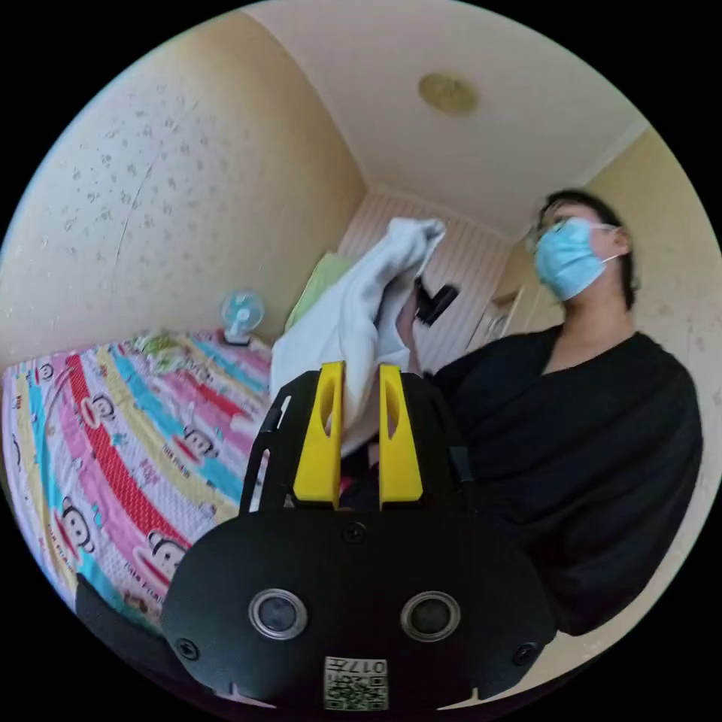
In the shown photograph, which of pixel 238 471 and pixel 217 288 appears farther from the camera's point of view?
pixel 217 288

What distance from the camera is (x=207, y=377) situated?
109.4 cm

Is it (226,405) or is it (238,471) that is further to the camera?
(226,405)

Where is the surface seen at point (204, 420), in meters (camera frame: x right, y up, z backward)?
(-0.763, -0.242, -0.823)

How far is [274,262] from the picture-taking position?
6.071ft

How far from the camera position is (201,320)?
1.44 metres

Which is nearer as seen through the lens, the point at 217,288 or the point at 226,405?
the point at 226,405

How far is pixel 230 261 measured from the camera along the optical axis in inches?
55.70

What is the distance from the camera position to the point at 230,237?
4.222ft

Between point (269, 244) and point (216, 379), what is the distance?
1344 mm

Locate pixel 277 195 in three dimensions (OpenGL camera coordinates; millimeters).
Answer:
(-757, 1519, -1390)

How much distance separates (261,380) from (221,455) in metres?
0.68

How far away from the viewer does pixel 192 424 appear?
764 millimetres

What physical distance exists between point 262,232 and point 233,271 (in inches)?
17.12

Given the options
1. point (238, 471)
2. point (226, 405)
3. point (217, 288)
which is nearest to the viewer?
point (238, 471)

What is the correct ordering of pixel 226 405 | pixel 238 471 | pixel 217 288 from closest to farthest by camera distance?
pixel 238 471 → pixel 226 405 → pixel 217 288

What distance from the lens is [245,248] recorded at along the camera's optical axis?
147.0 centimetres

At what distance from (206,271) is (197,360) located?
0.71 metres

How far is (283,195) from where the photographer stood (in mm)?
1438

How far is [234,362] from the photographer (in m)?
1.38

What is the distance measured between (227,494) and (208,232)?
1.67 m

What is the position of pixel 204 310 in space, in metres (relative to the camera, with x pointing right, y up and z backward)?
(-1.329, 0.496, -1.433)

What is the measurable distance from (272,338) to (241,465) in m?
1.93
